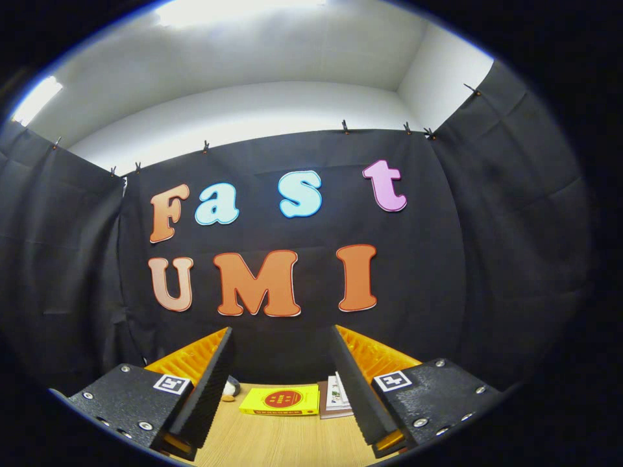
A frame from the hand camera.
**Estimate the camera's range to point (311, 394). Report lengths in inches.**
Point (311, 394) lies at roughly 20.4 in from the camera.

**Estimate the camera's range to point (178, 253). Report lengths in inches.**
Point (178, 253) lies at roughly 35.8 in from the camera.

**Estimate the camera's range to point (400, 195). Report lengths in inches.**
Point (400, 195) lies at roughly 35.7 in from the camera.

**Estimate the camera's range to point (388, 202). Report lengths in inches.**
Point (388, 202) lies at roughly 35.5 in from the camera.

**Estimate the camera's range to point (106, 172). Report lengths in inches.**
Point (106, 172) lies at roughly 34.8 in from the camera.

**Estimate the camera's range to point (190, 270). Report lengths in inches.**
Point (190, 270) lies at roughly 34.7 in from the camera.

